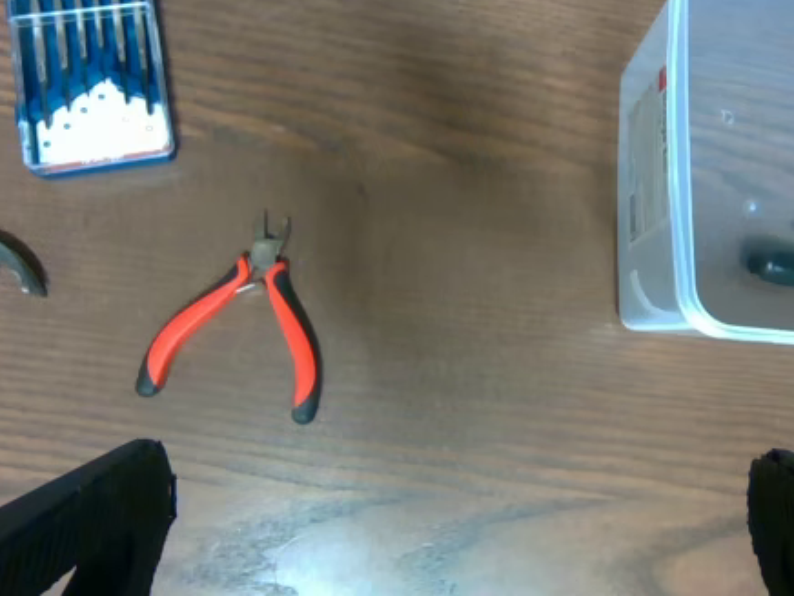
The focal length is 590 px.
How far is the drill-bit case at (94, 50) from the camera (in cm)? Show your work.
Real size ≈ 7.3 cm
Opposite edges: (14, 62), (158, 41)
Size in pixels = √((158 - 14)² + (62 - 41)²) = 146 px
Depth = focal length · real size / size in pixels = 590 · 7.3 / 146 = 29.5 cm
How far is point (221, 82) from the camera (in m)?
0.330
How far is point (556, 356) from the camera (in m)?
0.324
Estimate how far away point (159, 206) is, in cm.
31.2
